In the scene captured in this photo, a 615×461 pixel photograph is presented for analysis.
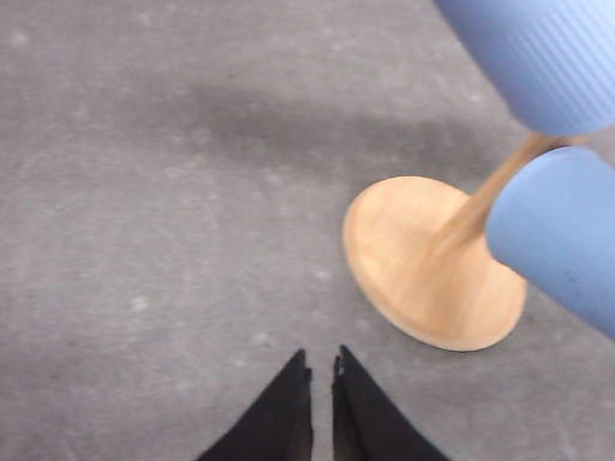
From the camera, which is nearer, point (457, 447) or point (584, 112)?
point (584, 112)

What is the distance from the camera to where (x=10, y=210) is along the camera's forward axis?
0.343 meters

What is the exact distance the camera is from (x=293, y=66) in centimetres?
51.8

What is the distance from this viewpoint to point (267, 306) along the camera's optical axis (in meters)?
0.361

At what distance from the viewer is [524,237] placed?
0.256 metres

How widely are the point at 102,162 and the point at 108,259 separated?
0.079 metres

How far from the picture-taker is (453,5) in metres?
0.216

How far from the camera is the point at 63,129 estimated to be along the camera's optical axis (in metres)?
0.391

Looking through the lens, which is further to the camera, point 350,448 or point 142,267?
point 142,267

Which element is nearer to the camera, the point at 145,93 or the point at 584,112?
the point at 584,112

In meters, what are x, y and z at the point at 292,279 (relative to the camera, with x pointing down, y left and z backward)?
(0.034, 0.010, -0.381)

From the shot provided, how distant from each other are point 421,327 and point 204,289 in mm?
150

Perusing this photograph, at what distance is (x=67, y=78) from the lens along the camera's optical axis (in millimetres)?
419

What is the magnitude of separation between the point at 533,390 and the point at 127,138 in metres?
0.347

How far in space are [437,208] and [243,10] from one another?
0.913 feet

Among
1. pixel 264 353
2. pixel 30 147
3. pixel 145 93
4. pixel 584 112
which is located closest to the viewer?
pixel 584 112

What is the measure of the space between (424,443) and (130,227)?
0.310 m

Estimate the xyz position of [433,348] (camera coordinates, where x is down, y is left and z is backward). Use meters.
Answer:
(0.084, -0.089, -0.384)

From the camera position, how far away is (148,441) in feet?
0.957

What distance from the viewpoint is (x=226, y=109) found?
1.493ft

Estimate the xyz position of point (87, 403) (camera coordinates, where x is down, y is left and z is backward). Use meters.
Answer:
(0.092, 0.116, -0.293)

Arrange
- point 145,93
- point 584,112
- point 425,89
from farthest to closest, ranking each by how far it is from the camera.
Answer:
point 425,89 > point 145,93 > point 584,112

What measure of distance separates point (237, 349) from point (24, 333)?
0.117 metres
